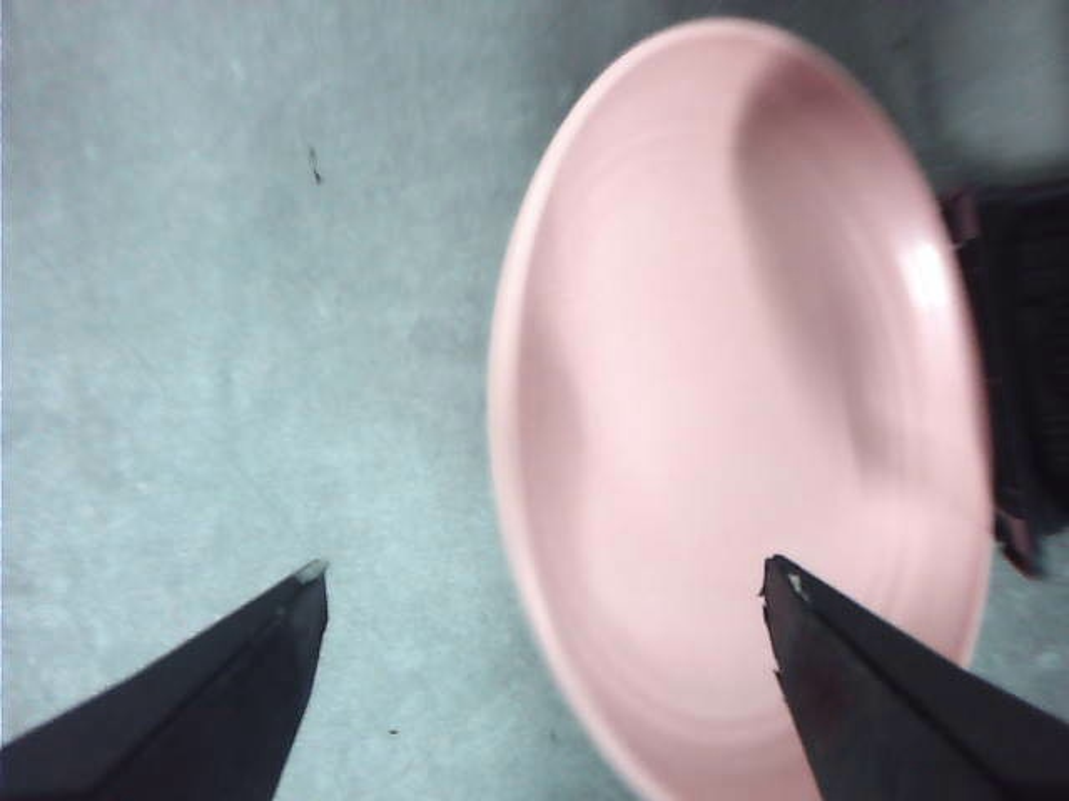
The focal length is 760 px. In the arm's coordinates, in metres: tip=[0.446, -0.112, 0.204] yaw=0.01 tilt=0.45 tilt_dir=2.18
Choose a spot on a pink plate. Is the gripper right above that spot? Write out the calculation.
Pink plate: pixel (737, 403)
Where the gripper would land: (633, 515)
Offset right in the picture ≈ 0.025 m
Offset up in the picture ≈ 0.030 m
Picture right, in the arm's axes = (cos(yaw), sin(yaw)) = (cos(0.01), sin(0.01)) = (1.000, 0.010)
Picture up, in the arm's axes = (-sin(yaw), cos(yaw)) = (-0.010, 1.000)
Move = offset right * picture right + offset up * picture up = 0.025 * (1.000, 0.010) + 0.030 * (-0.010, 1.000) = (0.025, 0.030) m
Goal = tip + move = (0.446, -0.112) + (0.025, 0.030) = (0.471, -0.082) m
Length of the move = sqrt(0.025^2 + 0.030^2) = 0.039 m
Lined up (within 0.02 m)? 0.039 >= 0.02, so no
